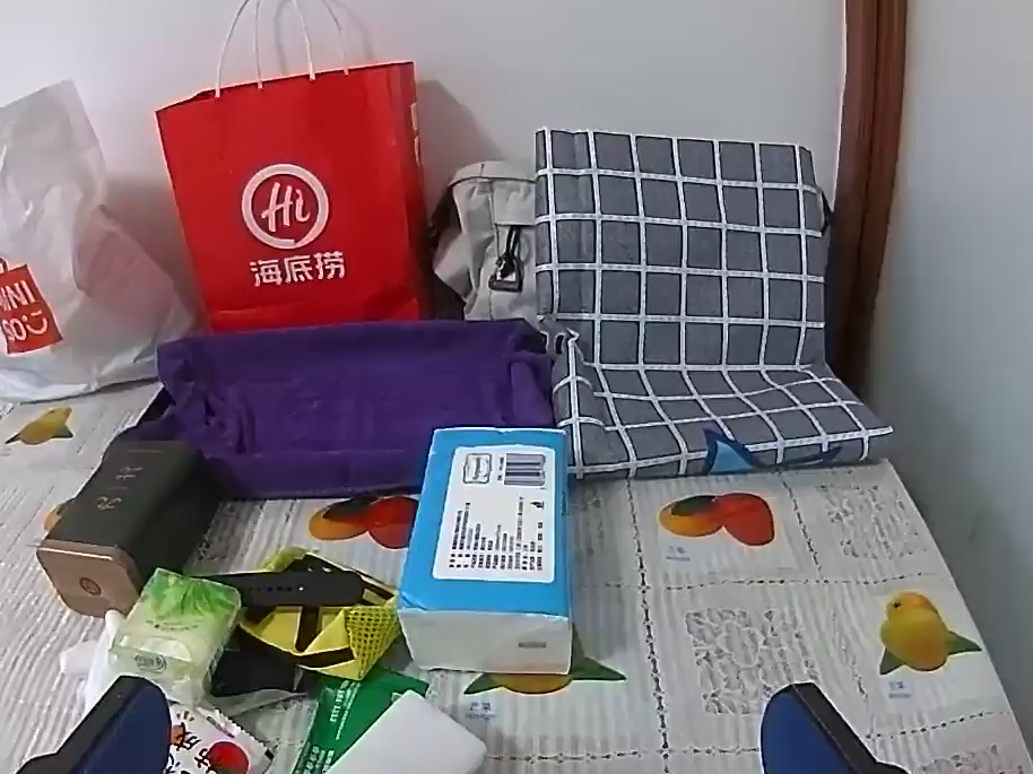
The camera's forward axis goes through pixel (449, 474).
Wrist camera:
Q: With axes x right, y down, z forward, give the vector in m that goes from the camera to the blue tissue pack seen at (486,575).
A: [0.010, 0.047, 0.361]
